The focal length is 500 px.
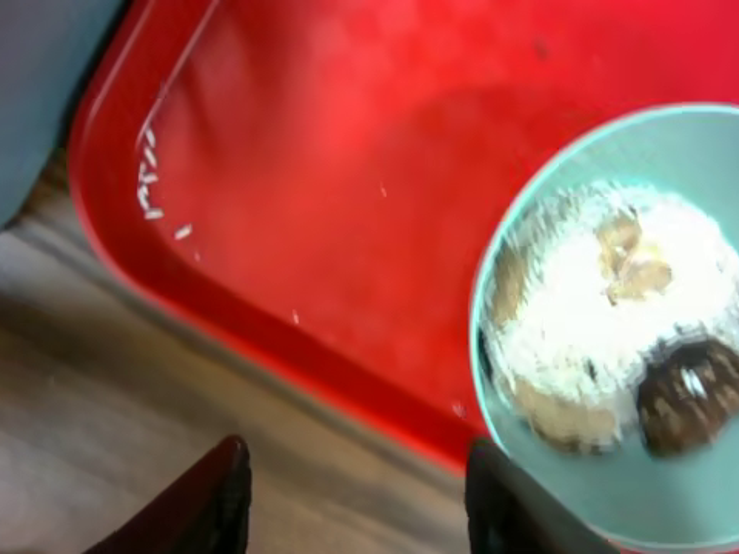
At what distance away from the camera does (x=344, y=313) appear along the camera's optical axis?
0.180 meters

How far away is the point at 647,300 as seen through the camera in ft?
0.585

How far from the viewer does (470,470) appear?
0.092 meters

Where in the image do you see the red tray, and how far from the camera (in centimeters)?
(330,200), 17.7 centimeters

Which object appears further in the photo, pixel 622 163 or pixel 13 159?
pixel 622 163

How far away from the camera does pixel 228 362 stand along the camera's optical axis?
0.181 metres

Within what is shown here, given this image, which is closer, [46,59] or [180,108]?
[46,59]

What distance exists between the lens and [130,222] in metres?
0.169

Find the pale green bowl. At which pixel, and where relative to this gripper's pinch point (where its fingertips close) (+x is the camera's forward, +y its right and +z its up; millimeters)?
(670, 322), offset (85, 110, 18)

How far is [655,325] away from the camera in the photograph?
7.05 inches

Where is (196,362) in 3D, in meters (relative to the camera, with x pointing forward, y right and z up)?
(0.181, -0.063, -0.031)

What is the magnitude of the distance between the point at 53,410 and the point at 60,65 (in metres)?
0.119

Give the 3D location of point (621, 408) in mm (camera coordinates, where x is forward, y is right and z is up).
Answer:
(180, 90, -47)

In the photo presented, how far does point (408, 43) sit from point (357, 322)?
0.329 feet

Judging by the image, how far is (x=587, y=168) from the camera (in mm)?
174

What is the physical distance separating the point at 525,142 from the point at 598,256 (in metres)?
0.048

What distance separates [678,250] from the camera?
7.03 inches

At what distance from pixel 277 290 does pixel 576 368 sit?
11.0 cm
